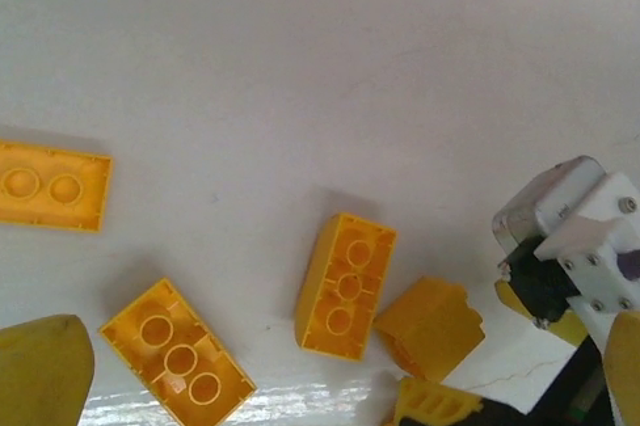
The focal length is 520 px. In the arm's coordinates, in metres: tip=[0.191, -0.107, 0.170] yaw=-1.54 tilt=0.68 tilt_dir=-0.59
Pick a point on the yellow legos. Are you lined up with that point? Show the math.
Yellow legos: pixel (345, 285)
Where the gripper would land if lowered straight down: (203, 255)
Offset right in the image ≈ 0.062 m
Offset up in the image ≈ -0.016 m
Image right, in the arm's axes = (cos(yaw), sin(yaw)) = (cos(-1.54), sin(-1.54)) = (0.031, -1.000)
Image up, in the arm's axes = (-sin(yaw), cos(yaw)) = (1.000, 0.031)
Move = offset right * image right + offset up * image up = 0.062 * (0.031, -1.000) + (-0.016) * (1.000, 0.031) = (-0.014, -0.062) m
Goal = tip + move = (0.191, -0.107) + (-0.014, -0.062) = (0.177, -0.169) m
Length of the move = sqrt((-0.014)^2 + (-0.062)^2) = 0.064 m
Lined up (within 0.02 m)? 0.064 >= 0.02, so no
